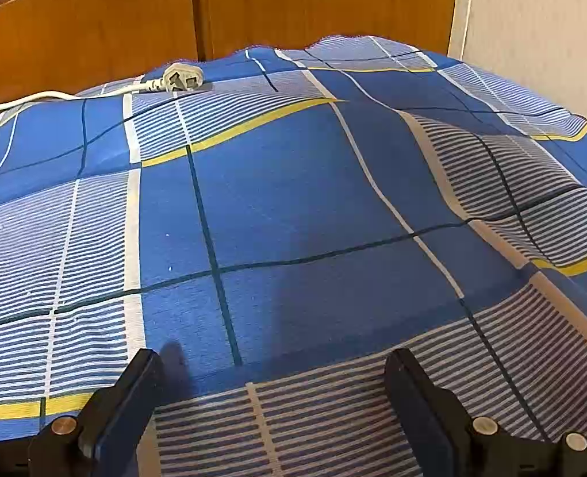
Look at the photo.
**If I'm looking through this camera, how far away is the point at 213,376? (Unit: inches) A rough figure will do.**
4 inches

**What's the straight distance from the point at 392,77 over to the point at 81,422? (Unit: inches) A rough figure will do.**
15 inches

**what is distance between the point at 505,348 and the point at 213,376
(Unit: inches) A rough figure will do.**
4 inches

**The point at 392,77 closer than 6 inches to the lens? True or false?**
false

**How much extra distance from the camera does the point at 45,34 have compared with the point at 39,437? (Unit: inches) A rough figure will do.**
9 inches

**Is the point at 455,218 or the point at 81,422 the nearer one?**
the point at 81,422

